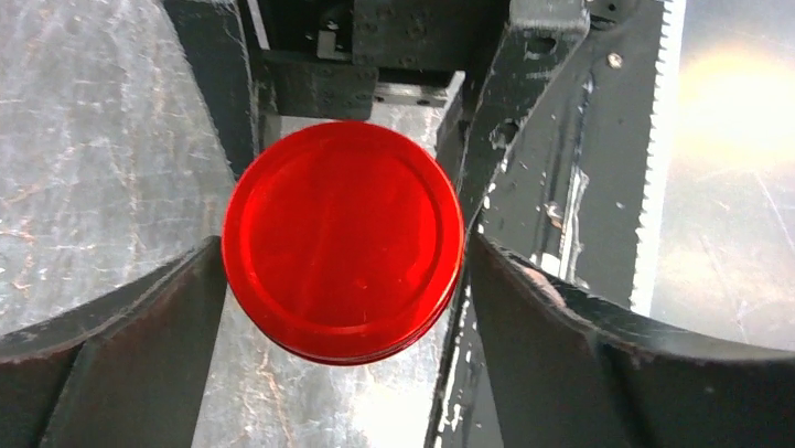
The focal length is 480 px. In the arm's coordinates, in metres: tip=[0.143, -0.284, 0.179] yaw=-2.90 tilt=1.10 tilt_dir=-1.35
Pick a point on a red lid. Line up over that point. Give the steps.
Red lid: pixel (343, 235)
Where the gripper would land: (346, 244)
Offset right in the picture ≈ -0.002 m
Offset up in the picture ≈ -0.001 m
Picture right, in the arm's axes = (cos(yaw), sin(yaw)) = (cos(-2.90), sin(-2.90)) = (-0.971, -0.239)
Picture up, in the arm's axes = (-sin(yaw), cos(yaw)) = (0.239, -0.971)
Move = offset right × picture right + offset up × picture up = -0.002 × (-0.971, -0.239) + (-0.001) × (0.239, -0.971) = (0.002, 0.001) m
Goal = tip + move = (0.143, -0.284) + (0.002, 0.001) = (0.145, -0.283) m
Distance to move = √(0.002² + 0.001²) = 0.002 m
Lined up already (within 0.02 m)? 0.002 < 0.02, so yes
